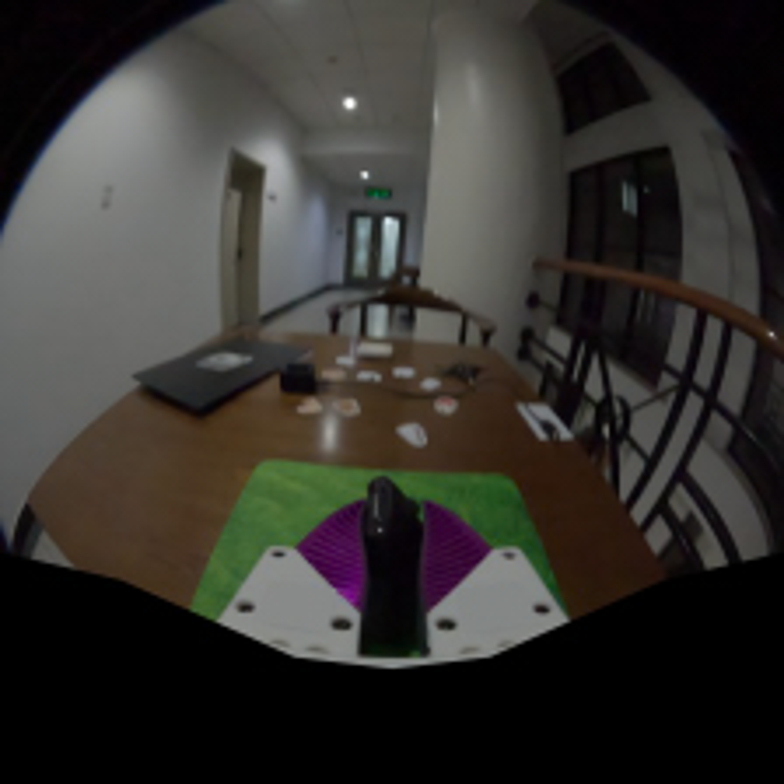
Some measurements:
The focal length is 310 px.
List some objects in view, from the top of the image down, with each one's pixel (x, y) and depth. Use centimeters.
wooden chair: [393, 295], 130.4 cm
black laptop: [204, 379], 41.0 cm
small black box: [299, 379], 42.4 cm
white sticker: [446, 404], 43.8 cm
white sticker: [306, 407], 39.4 cm
white sticker: [348, 407], 40.6 cm
white card: [530, 411], 43.6 cm
white card: [414, 435], 35.7 cm
green mat: [281, 502], 23.7 cm
purple ribbed disc: [334, 547], 10.3 cm
purple ribbed disc: [449, 551], 10.4 cm

